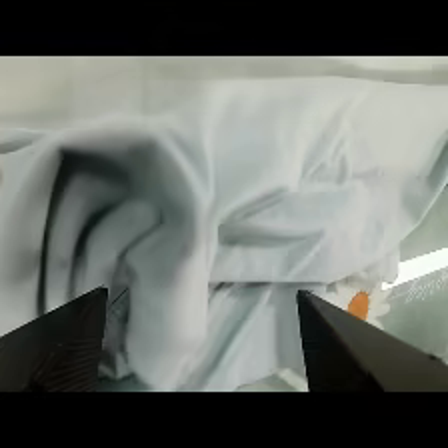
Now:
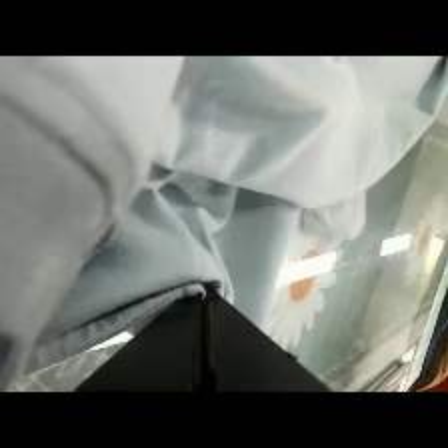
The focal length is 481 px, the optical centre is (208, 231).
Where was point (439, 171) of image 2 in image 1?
out of view
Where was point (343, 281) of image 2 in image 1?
[398, 310]
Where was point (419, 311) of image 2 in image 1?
out of view
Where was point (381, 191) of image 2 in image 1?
[424, 236]
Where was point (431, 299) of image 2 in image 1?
out of view
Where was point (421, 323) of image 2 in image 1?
out of view
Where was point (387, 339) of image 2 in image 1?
out of view
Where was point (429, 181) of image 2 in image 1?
out of view
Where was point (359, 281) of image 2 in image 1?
[416, 307]
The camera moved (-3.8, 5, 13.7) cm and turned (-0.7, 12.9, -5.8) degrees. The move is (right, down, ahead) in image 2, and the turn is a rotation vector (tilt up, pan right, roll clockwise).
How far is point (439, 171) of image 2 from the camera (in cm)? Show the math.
In image 1: out of view, so can't triangulate
Depth by eye ≈ 52.9 cm
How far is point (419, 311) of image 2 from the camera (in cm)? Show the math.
In image 1: out of view, so can't triangulate
Depth by eye ≈ 67.4 cm
